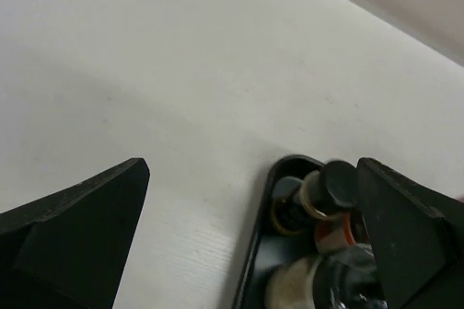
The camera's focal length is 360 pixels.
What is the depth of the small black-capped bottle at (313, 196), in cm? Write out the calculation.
Actual size ≈ 3.6 cm
Endpoints: (304, 179), (326, 220)
Size in the image = √((326 - 304)² + (220 - 179)²) = 47 px
Depth = focal length · actual size / size in the image = 360 · 3.6 / 47 = 27.6 cm
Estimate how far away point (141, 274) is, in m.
0.28
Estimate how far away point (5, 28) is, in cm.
33.2
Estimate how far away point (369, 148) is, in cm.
44.3
